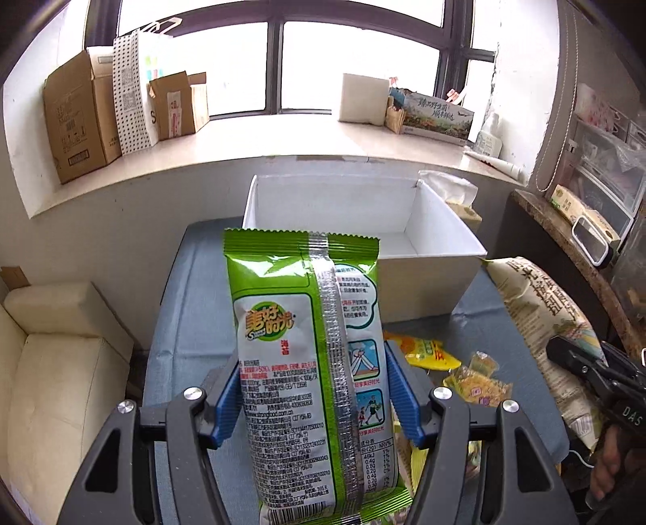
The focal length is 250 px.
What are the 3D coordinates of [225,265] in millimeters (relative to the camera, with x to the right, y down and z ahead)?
(-153, -24, 386)

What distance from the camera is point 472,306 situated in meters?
0.35

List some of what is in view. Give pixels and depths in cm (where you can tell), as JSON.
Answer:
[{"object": "green snack bag", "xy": [307, 364], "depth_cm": 9.1}, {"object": "cream sofa", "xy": [57, 384]}, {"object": "blue tabletop", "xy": [190, 323], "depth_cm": 30.2}, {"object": "white open box", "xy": [444, 238], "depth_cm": 34.5}]

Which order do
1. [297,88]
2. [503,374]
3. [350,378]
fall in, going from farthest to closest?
[297,88] → [503,374] → [350,378]

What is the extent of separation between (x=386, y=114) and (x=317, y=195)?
1.791ft

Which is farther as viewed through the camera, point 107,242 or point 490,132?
point 490,132

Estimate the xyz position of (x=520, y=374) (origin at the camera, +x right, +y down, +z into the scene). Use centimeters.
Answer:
(30.7, 14.3, 26.3)

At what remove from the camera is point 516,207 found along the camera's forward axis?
1.878 feet

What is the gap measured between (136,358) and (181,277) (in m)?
0.72

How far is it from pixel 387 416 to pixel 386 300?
20.1cm

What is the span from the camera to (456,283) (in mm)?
286

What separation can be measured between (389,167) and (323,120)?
0.41m

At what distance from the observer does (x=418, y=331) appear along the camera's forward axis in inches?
12.54

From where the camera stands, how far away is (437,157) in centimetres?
51.2

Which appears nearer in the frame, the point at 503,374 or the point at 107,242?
the point at 503,374

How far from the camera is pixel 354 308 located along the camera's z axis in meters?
0.11

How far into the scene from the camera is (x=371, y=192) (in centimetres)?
40.1

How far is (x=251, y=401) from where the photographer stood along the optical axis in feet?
0.27
